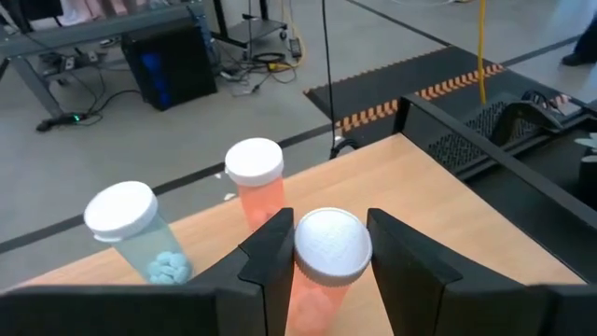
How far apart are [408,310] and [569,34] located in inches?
138.60

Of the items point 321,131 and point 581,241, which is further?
point 321,131

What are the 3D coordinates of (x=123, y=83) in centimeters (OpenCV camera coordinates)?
(-141.2, -69.6, 238.6)

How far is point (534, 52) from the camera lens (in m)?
2.345

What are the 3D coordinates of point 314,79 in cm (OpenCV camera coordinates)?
(10.4, -68.1, 225.6)

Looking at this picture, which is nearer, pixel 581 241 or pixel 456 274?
pixel 456 274

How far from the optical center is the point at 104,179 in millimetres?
1650

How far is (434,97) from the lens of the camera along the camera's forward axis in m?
1.968

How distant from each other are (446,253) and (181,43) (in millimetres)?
2184

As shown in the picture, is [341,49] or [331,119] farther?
[341,49]

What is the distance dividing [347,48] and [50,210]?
7.675 feet

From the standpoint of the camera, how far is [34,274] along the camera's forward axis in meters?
1.268

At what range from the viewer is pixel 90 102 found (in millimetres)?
2209

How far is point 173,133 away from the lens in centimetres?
190.3

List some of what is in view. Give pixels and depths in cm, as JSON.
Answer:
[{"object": "pink bottle", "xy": [328, 252], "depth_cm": 9.1}]

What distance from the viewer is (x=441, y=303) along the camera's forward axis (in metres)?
0.057

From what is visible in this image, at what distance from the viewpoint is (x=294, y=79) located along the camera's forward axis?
2276 mm

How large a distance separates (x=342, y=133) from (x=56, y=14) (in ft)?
8.290
